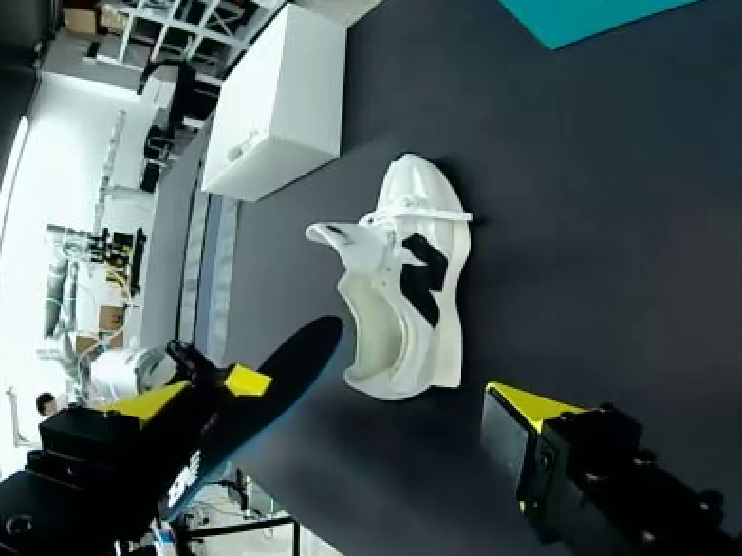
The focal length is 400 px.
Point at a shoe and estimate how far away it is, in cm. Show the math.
Location: (403, 257)
Endpoints: (342, 295), (466, 260)
Size in pixels = sqrt((466 - 342)^2 + (295 - 260)^2) = 129 px
True size ≈ 14.3 cm
Depth = focal length * true size / size in pixels = 400 * 14.3 / 129 = 44.3 cm
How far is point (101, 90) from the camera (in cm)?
403.7
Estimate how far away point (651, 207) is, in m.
0.270
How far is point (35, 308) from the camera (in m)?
3.499
